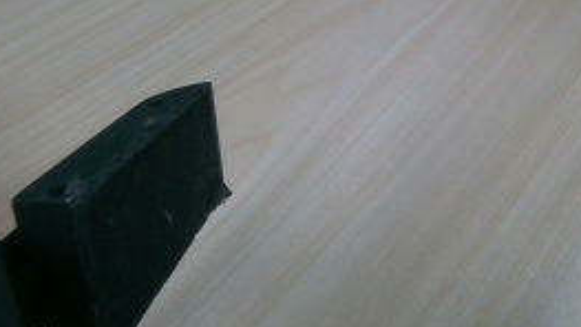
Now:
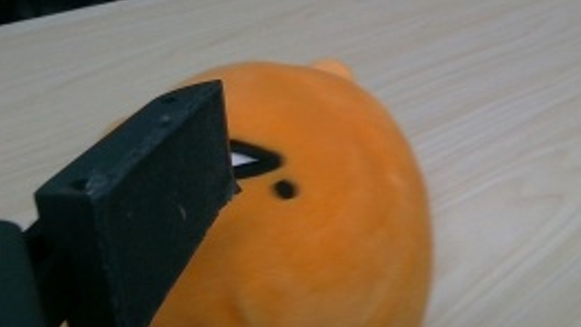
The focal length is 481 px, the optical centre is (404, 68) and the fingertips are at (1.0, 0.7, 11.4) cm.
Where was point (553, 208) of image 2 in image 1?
[254, 156]
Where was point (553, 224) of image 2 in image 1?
[251, 180]
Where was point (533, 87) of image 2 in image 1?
out of view
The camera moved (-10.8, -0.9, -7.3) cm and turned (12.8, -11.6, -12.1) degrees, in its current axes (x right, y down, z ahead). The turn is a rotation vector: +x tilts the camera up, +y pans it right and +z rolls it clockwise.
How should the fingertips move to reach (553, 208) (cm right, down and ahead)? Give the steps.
Same point in image 1: (254, 156)
Lens distortion: small
With the camera's turn undone = (254, 156) rotated by (-12.8, 11.6, 12.1) degrees = (323, 242)
Disparity in x = 323 - 553 = -230 px
Pixels from centre = 323 - 404 = -81 px
Depth = (focal length * move right - pixels from centre * move ahead) / disparity = (481 * (-10.8) - (-81) * (-7.3)) / (-230) = (-5194.8 - 591.3) / (-230) = -5786.1 / (-230) = 25.2 cm
Right of the camera = (x - centre x) * depth / focal length = (553 - 404) * 25.2 / 481 = 7.8 cm
Down from the camera = (y - centre y) * depth / focal length = (208 - 68) * 25.2 / 481 = 7.3 cm
Offset = (right, down, depth) - fingertips = (7.8, 7.3, 25.2) - (1.0, 0.7, 11.4) = (6.8, 6.6, 13.8) cm
Would closing now pinch that exact spot? no
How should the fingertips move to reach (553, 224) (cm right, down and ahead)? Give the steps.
Same point in image 1: (251, 180)
Lens distortion: small
With the camera's turn undone = (251, 180) rotated by (-12.8, 11.6, 12.1) degrees = (314, 266)
Disparity in x = 314 - 553 = -239 px
Pixels from centre = 314 - 404 = -90 px
Depth = (focal length * move right - pixels from centre * move ahead) / disparity = (481 * (-10.8) - (-90) * (-7.3)) / (-239) = (-5194.8 - 657) / (-239) = -5851.8 / (-239) = 24.5 cm
Right of the camera = (x - centre x) * depth / focal length = (553 - 404) * 24.5 / 481 = 7.6 cm
Down from the camera = (y - centre y) * depth / focal length = (224 - 68) * 24.5 / 481 = 7.9 cm
Offset = (right, down, depth) - fingertips = (7.6, 7.9, 24.5) - (1.0, 0.7, 11.4) = (6.6, 7.2, 13.1) cm
Would closing now pinch that exact spot? no
